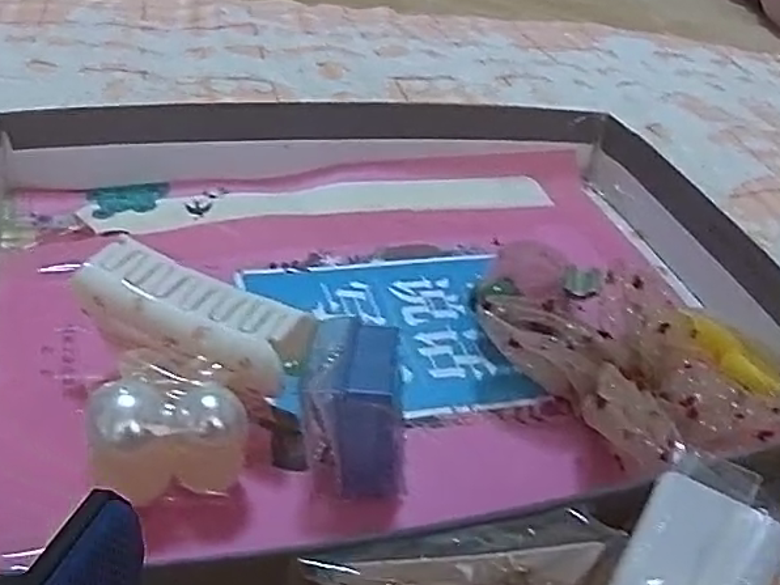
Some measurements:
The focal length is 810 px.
| distance from camera to the small blue box (centimeters) | 21 |
